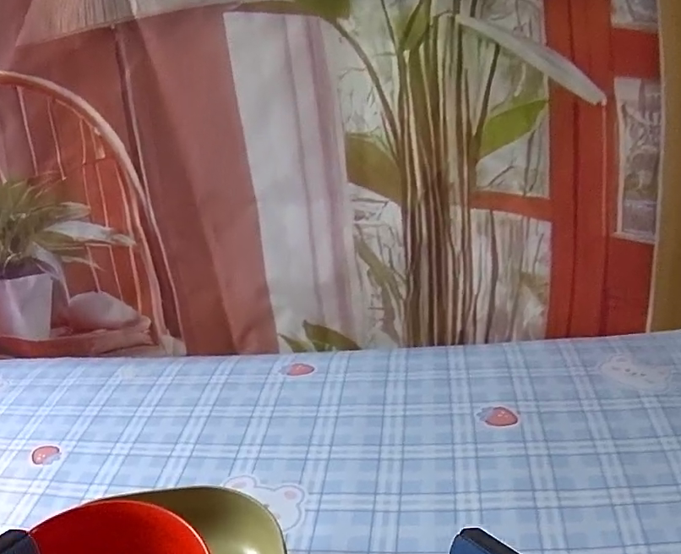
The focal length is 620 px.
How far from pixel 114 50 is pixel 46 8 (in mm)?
94

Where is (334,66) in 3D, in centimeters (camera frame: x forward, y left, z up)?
(56.7, 0.1, 19.6)

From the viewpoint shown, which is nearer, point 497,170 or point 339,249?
point 497,170

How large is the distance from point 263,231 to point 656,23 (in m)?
0.44

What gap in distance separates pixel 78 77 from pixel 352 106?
0.920ft

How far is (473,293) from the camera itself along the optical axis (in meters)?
0.63

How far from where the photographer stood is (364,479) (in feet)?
1.36

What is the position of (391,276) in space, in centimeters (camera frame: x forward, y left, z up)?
(64.4, -5.2, 0.1)

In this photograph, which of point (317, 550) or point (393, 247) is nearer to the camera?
point (317, 550)

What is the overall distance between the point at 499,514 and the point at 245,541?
0.530ft

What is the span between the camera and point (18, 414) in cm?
52.1

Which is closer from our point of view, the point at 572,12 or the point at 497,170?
the point at 572,12

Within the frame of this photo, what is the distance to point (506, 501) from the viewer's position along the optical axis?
1.246 feet

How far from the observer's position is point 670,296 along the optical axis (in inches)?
22.83

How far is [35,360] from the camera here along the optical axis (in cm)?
62.7

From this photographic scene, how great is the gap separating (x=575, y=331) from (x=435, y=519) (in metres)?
0.31

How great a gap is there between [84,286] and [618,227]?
58.3 centimetres

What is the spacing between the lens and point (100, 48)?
57.9 centimetres

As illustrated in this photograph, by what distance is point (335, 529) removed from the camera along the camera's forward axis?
14.69 inches

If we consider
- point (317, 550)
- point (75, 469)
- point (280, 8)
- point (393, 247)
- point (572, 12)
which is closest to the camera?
point (317, 550)

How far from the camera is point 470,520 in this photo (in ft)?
1.21

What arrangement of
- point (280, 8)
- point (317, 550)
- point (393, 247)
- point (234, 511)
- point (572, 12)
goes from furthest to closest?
point (393, 247) → point (280, 8) → point (572, 12) → point (317, 550) → point (234, 511)

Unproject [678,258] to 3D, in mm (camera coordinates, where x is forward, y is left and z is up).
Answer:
(569, -339, 31)
